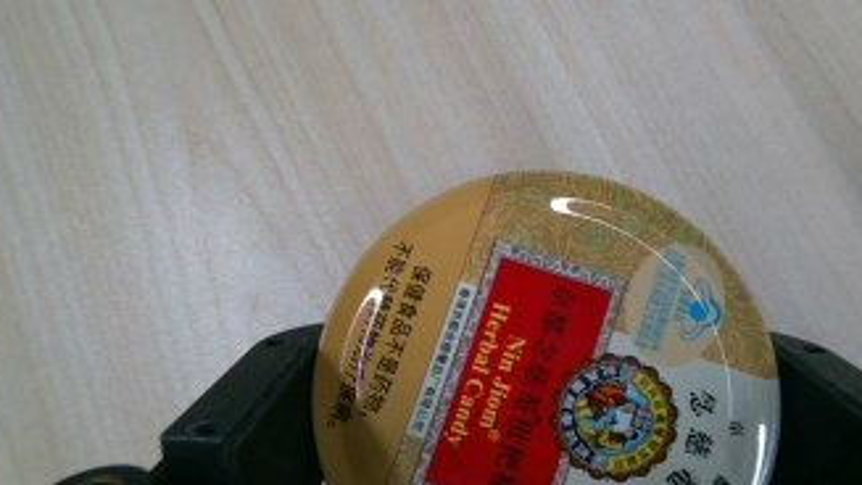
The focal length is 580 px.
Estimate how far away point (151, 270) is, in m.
0.119
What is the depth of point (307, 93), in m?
0.124
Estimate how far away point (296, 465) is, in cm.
7.6
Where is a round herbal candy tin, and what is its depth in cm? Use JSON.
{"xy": [549, 394], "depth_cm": 7.2}
